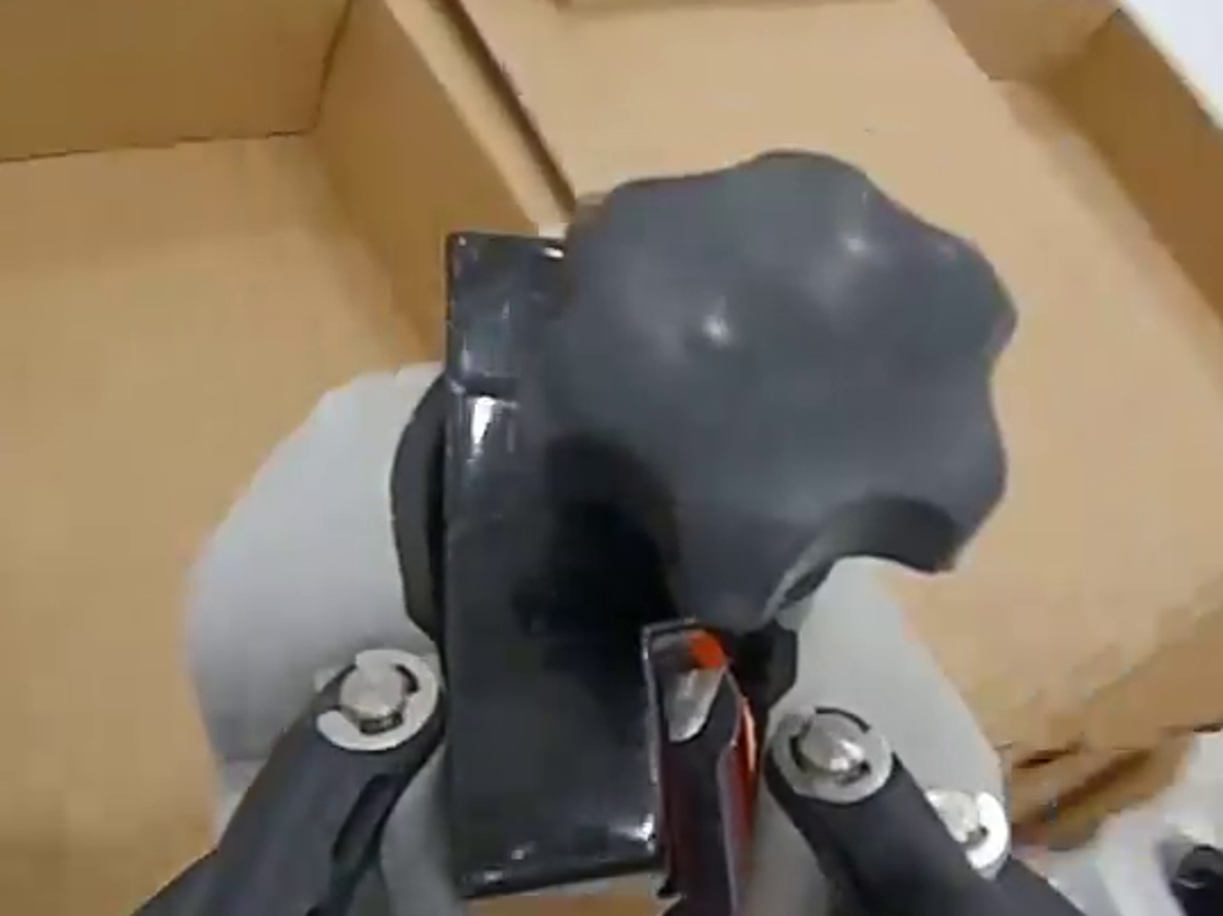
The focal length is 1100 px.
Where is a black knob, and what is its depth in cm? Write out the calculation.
Pixel: (764, 371)
Opposite edges: (736, 168), (820, 573)
Size in the image = sqrt((820 - 736)**2 + (573 - 168)**2) = 414 px
True size ~ 2.8 cm
Depth = focal length * true size / size in the image = 1100 * 2.8 / 414 = 7.4 cm
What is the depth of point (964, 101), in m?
0.48
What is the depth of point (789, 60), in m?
0.44
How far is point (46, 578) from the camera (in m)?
0.27
